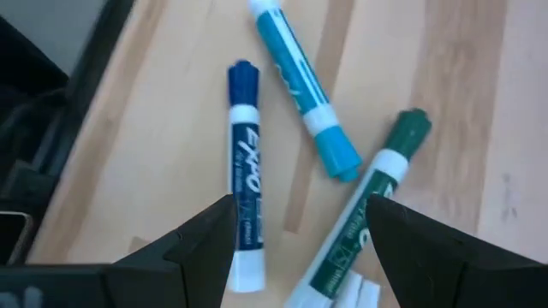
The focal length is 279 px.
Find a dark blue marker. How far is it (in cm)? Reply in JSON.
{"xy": [242, 162], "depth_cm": 14.1}
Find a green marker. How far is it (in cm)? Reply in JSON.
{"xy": [368, 205], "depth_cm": 10.3}
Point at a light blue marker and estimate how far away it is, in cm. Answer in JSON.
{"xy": [304, 86], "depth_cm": 14.8}
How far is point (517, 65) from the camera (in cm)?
15.9
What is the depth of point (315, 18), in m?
0.174
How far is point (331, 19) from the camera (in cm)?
17.3
